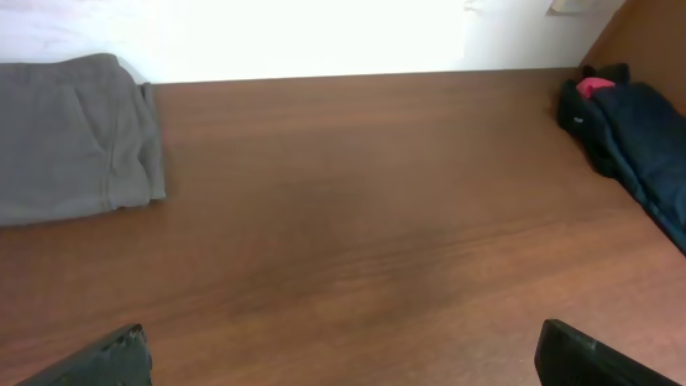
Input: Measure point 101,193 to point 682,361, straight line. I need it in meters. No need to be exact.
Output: 0.71 m
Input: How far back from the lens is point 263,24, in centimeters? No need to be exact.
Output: 64 cm
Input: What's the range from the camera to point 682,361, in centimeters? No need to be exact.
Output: 47 cm
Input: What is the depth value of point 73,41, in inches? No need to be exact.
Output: 22 in
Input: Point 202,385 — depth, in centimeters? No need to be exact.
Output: 36 cm
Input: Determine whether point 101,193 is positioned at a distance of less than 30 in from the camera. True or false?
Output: true
